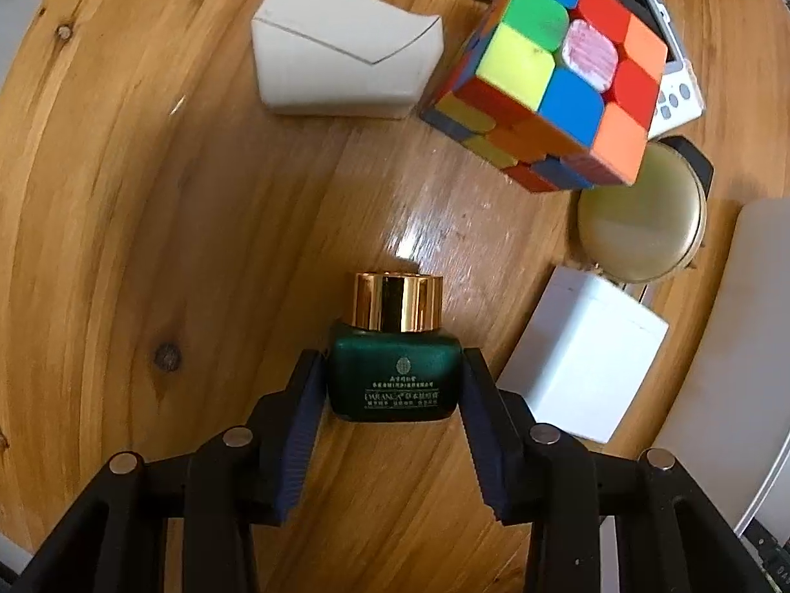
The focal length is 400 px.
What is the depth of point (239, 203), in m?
0.130
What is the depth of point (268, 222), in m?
0.132
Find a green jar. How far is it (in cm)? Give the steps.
Position in the image: (392, 364)
Opposite edges: (394, 273), (394, 421)
Span in pixels = 421 − 273 = 148 px
Physical span ≈ 4.2 cm
Distance = focal length × physical span ÷ span in pixels = 400 × 4.2 ÷ 148 = 11.4 cm
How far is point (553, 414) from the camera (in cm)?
12.5
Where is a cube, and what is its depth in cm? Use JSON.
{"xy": [550, 90], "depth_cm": 8.6}
